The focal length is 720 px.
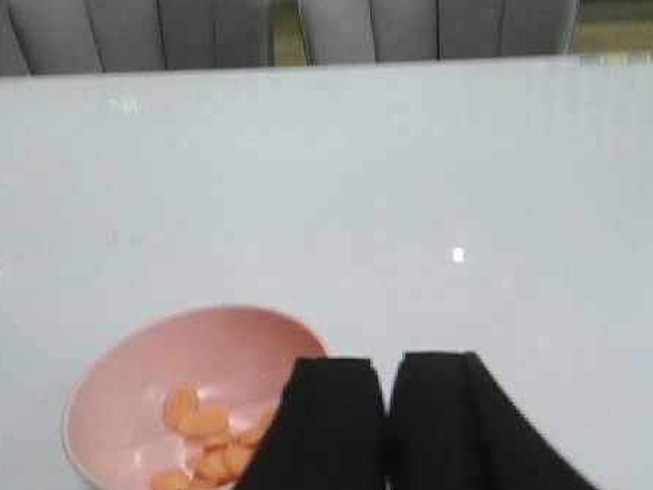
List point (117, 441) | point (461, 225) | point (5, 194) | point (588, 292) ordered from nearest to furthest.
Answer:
point (117, 441)
point (588, 292)
point (461, 225)
point (5, 194)

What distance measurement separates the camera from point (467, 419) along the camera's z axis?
0.100 m

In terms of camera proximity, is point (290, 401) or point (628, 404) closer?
point (290, 401)

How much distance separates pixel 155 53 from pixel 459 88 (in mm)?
771

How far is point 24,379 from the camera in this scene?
0.479 m

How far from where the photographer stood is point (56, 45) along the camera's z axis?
51.62 inches

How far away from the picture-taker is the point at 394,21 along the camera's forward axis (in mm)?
1265

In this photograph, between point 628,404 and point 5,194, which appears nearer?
point 628,404

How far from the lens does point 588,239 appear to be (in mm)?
545

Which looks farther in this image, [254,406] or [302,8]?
[302,8]

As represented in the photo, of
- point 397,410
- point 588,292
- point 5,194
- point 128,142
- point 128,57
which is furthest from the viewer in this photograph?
point 128,57

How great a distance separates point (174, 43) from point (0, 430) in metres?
1.056

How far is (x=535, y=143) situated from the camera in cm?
68.2

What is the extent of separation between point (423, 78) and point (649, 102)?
256mm

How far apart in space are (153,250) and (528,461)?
0.532m

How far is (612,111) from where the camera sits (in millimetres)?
724

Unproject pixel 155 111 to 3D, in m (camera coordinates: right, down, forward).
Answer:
(-0.196, -0.154, 0.835)

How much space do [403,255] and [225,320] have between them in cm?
17.3

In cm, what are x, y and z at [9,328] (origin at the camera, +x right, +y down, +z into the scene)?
(-22.0, 5.8, 52.2)

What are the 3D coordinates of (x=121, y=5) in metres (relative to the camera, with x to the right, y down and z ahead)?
(-0.376, -0.443, 1.339)

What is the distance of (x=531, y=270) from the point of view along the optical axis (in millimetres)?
520

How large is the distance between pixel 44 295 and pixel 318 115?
35.2 centimetres

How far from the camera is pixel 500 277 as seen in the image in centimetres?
51.7
